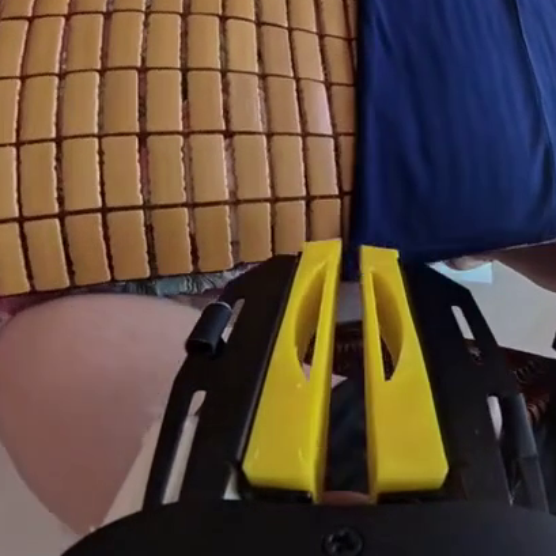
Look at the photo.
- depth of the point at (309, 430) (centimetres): 7.1
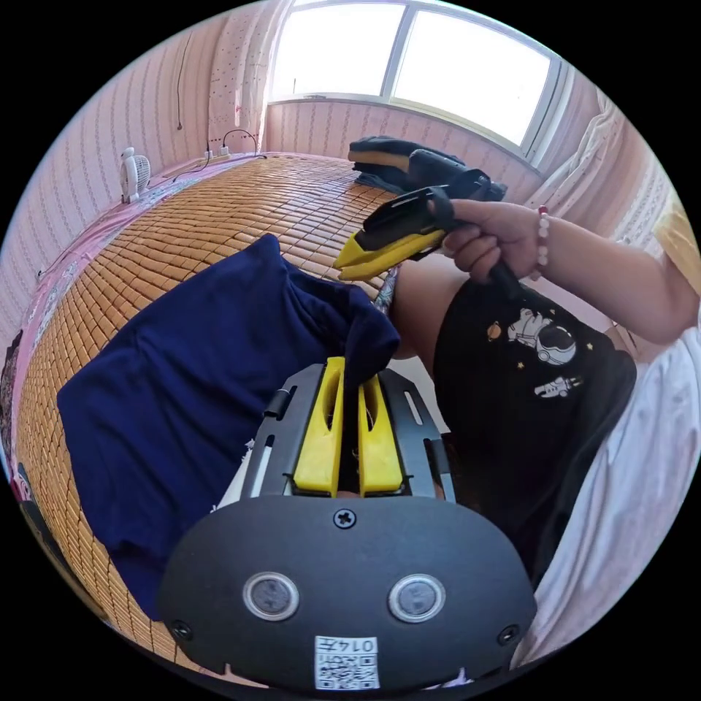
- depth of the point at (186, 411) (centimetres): 14.7
